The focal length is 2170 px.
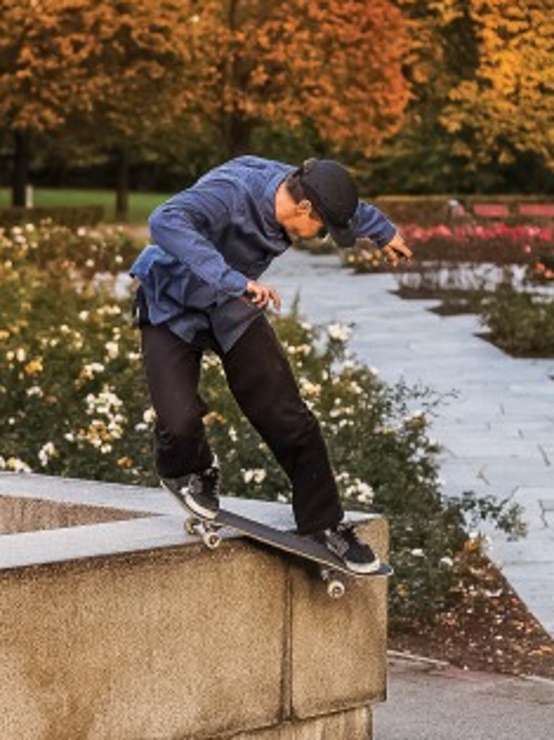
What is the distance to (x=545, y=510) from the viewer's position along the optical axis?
12.1 metres

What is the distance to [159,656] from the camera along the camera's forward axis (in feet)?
20.0

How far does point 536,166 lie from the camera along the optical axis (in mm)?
62189

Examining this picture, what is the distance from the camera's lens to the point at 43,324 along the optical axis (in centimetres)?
1451

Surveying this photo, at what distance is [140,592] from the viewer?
6051 mm

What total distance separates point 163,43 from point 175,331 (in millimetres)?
36765

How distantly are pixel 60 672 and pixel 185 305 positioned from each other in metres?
1.14

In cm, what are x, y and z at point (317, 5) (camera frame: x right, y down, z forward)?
(90, -811, 4795)

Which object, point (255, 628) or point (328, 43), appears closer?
point (255, 628)

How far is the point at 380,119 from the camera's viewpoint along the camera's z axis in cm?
4995

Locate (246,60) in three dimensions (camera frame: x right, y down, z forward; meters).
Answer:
(-0.68, -6.90, 47.97)

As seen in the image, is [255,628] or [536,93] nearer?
[255,628]

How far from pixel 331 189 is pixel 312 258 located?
36.3 metres

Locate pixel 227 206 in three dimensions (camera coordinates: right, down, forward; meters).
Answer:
(-0.14, -0.48, 6.31)

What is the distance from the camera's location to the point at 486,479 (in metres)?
13.1

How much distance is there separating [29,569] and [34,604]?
0.10 metres

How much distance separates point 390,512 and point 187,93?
36516 mm

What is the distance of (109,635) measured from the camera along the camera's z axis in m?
5.98

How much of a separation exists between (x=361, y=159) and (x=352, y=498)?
54.5 metres

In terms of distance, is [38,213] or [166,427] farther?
[38,213]

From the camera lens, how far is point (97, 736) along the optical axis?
19.6 feet

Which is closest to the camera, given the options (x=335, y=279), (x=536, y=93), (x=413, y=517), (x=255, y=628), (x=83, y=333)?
(x=255, y=628)

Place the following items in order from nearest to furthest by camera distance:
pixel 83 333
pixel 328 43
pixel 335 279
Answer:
pixel 83 333 → pixel 335 279 → pixel 328 43
